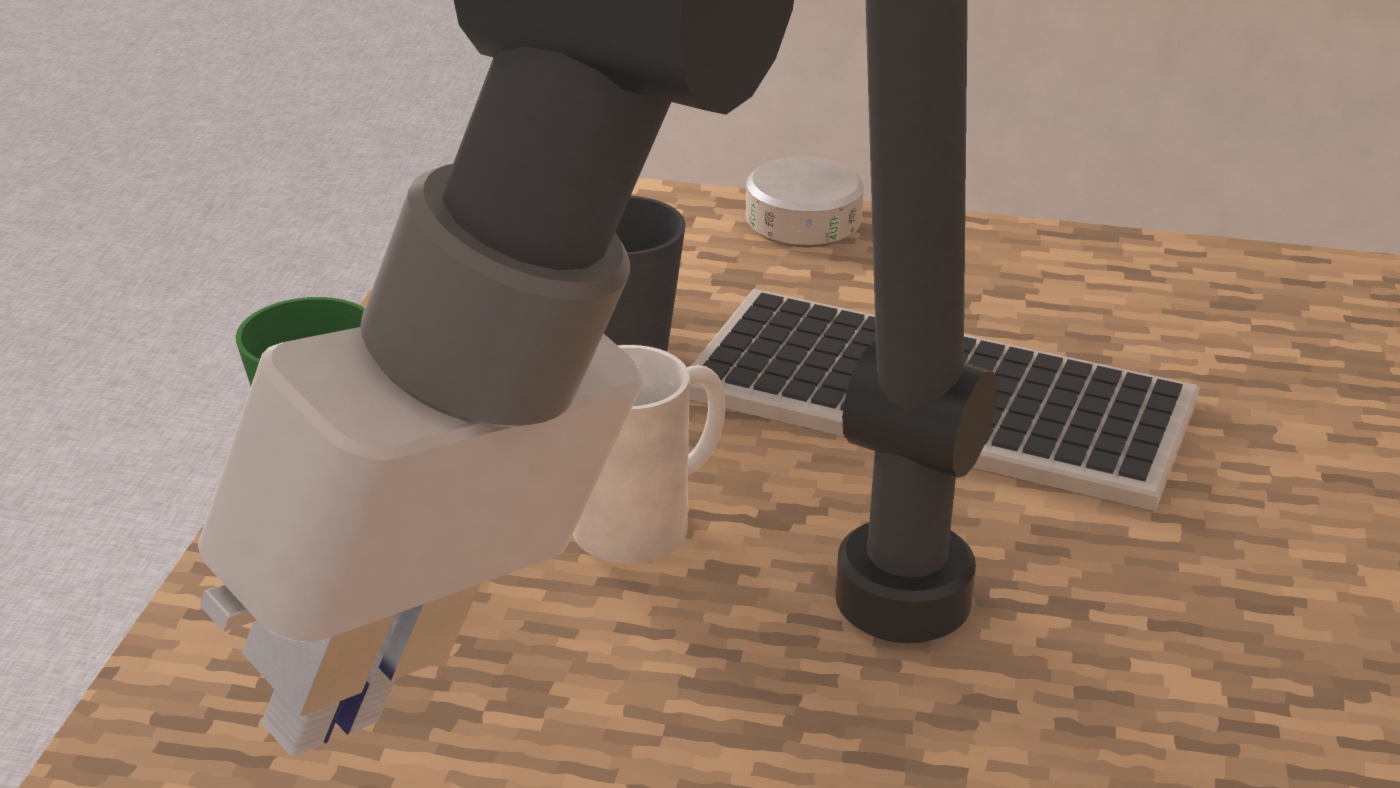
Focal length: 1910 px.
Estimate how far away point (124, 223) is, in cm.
299.5
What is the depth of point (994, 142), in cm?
167.2
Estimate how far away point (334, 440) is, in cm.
44.7
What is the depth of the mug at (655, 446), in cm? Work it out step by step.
Actual span: about 11.6 cm
Edge pixels: (628, 562), (677, 358)
Apparent span = sqrt((677 - 628)^2 + (562 - 358)^2) = 210 px
Depth = focal length * actual span / apparent span = 1910 * 11.6 / 210 = 105.5 cm
